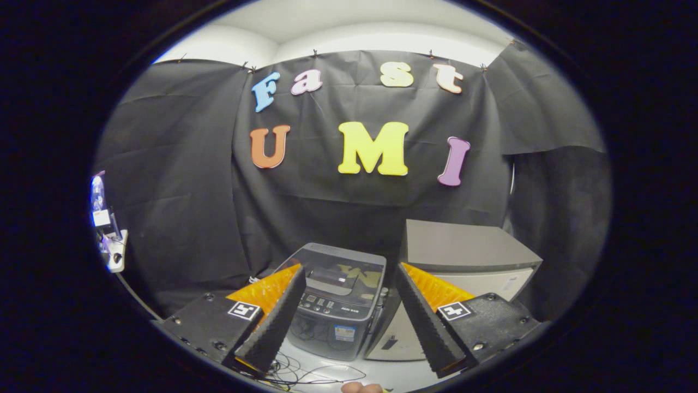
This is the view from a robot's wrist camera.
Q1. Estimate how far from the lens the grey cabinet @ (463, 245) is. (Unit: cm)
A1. approximately 36.1 centimetres

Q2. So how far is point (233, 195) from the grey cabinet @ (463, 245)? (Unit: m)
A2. approximately 1.310 metres

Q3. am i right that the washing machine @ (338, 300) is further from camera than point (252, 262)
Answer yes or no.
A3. no

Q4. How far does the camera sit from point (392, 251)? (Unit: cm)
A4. approximately 96.8 centimetres

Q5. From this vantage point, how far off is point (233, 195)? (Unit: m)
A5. approximately 1.023 metres

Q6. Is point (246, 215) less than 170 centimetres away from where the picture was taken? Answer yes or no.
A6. yes

